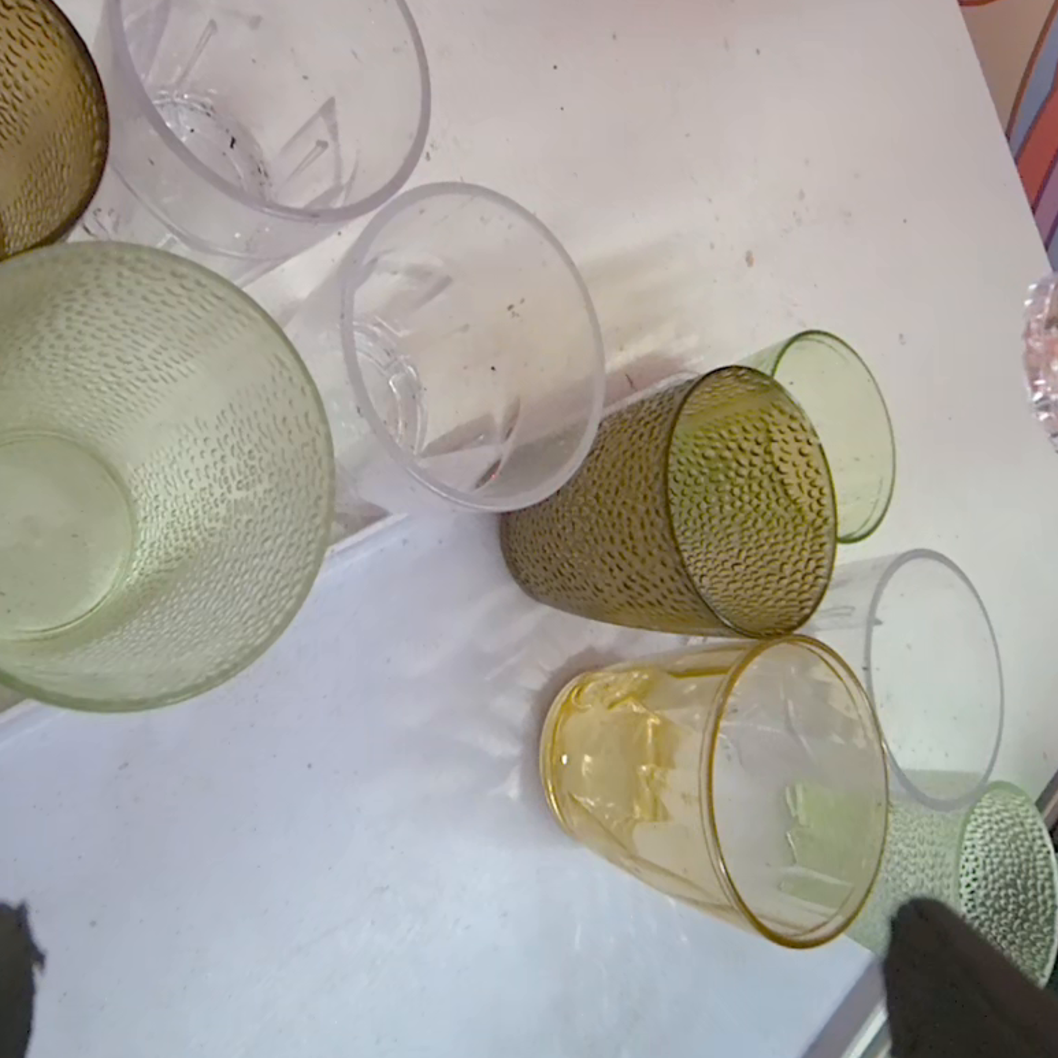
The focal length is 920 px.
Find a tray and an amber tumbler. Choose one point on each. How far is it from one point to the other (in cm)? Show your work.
Tray: pixel (392, 1043), depth ~ 28.6 cm
Amber tumbler: pixel (685, 541), depth ~ 26.5 cm
Gap across the image ~ 17.1 cm
Depth gap = 28.6 - 26.5 = 2.1 cm
Straight-line distance = sqrt(gap across the image**2 + depth gap**2) = sqrt(17.1**2 + 2.1**2) = 17.2 cm
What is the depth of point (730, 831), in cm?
26.2
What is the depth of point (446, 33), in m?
0.373
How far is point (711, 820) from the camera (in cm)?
25.6
